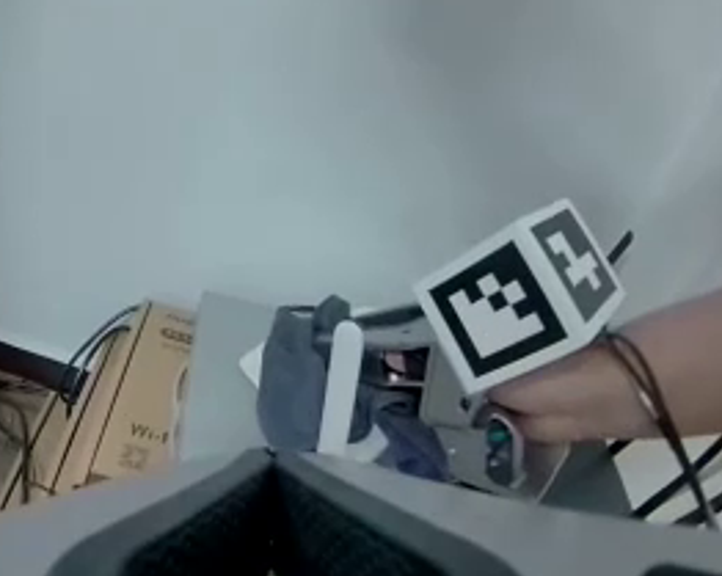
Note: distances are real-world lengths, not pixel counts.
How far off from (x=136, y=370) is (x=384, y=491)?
332mm

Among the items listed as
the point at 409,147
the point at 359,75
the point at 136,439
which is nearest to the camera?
the point at 136,439

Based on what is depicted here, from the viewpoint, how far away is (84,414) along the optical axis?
376 millimetres

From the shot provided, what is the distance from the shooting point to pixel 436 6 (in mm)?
321

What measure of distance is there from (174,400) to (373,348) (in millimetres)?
195

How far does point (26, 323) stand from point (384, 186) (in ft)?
1.741

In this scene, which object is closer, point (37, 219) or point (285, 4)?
point (285, 4)

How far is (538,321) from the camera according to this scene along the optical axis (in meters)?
0.194

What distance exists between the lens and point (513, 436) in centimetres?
24.5

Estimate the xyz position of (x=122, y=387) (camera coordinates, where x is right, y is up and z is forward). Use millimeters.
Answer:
(-207, -93, 327)

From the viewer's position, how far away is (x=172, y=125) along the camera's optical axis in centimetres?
35.4

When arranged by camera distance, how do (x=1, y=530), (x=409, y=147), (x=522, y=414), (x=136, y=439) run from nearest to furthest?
(x=1, y=530) → (x=522, y=414) → (x=136, y=439) → (x=409, y=147)

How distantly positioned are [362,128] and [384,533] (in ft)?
1.209

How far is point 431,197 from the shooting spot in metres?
0.442

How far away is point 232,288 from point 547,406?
1.215ft

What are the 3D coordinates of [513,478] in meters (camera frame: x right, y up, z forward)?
(0.096, -0.116, 0.248)

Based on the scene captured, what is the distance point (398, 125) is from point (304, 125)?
0.297 ft

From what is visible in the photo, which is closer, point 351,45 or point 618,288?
point 618,288

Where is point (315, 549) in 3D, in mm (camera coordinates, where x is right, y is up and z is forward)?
(-8, -61, 90)

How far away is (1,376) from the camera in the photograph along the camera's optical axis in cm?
50.6

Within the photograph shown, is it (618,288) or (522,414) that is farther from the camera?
(522,414)

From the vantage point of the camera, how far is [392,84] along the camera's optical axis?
36.1 cm

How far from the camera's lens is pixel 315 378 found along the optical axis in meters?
0.315
